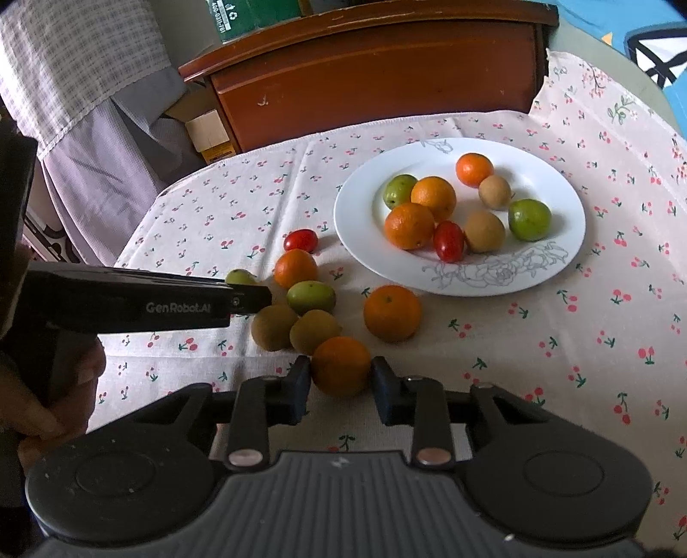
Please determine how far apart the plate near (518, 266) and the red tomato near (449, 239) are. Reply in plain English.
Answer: Around 4.8 centimetres.
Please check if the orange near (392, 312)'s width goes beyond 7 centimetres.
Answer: No
